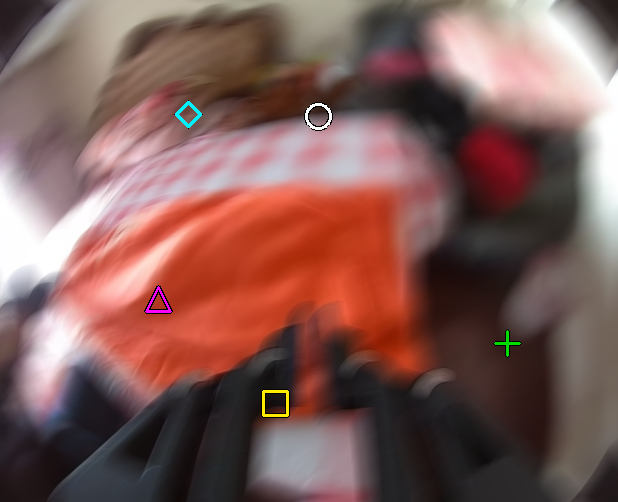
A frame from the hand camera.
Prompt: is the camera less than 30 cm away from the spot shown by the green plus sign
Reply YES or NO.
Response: NO.

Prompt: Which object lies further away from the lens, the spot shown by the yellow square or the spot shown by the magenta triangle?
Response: The spot shown by the magenta triangle.

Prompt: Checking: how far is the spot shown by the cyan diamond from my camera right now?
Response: 114.8 cm.

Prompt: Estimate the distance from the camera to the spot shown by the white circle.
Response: 101.8 cm.

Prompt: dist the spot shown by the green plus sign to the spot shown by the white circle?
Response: 126.6 cm.

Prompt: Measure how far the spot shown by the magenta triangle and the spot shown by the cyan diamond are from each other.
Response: 145.3 cm.

